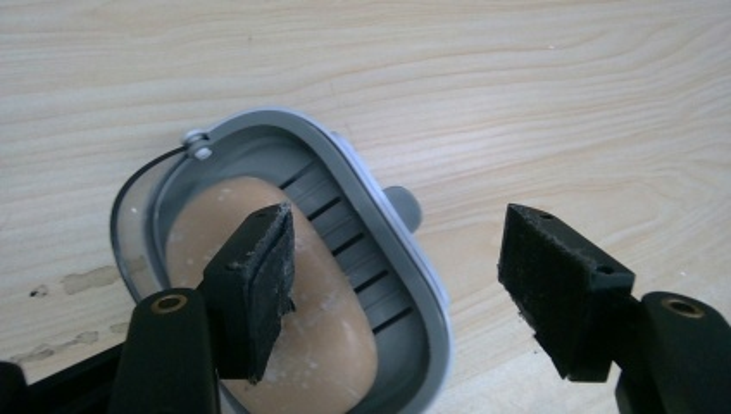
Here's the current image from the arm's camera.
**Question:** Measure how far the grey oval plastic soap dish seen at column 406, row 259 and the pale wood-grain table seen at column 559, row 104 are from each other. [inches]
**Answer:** 7.7

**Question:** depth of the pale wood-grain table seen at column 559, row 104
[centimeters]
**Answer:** 25.6

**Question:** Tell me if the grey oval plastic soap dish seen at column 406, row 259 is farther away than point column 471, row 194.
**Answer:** No

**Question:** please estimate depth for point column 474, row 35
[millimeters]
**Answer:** 252

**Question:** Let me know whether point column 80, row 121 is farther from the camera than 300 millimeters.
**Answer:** No

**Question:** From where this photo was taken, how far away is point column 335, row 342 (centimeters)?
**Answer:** 11.9

